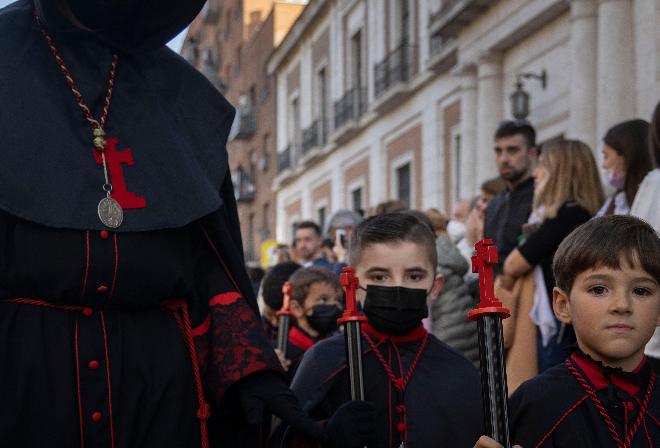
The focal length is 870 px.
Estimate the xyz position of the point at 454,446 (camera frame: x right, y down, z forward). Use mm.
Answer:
(386, 691, 2700)

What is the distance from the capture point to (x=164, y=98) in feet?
8.41

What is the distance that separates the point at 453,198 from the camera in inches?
655

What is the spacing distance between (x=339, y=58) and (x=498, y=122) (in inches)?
402

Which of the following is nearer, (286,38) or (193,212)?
(193,212)

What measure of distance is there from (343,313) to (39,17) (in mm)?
1471

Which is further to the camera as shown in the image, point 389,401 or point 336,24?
point 336,24

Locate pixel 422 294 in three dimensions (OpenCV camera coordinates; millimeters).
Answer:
(301, 228, 2834)

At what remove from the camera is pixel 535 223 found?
14.9ft

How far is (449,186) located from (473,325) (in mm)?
11591

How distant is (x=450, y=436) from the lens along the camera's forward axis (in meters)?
2.71

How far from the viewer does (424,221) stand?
3557mm

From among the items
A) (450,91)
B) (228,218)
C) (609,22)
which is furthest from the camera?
(450,91)

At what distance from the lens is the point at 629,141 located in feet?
14.7

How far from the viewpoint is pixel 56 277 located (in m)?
2.09

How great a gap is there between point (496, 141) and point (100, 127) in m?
3.46

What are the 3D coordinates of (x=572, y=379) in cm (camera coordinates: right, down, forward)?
(57, 37, 208)

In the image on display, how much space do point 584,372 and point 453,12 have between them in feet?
41.4

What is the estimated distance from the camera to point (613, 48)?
10207 millimetres

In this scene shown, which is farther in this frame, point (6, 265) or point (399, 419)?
point (399, 419)

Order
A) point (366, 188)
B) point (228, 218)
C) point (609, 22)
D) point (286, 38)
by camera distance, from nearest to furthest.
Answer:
1. point (228, 218)
2. point (609, 22)
3. point (366, 188)
4. point (286, 38)

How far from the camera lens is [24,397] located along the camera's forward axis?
2021 mm

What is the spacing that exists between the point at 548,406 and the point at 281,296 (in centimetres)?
367
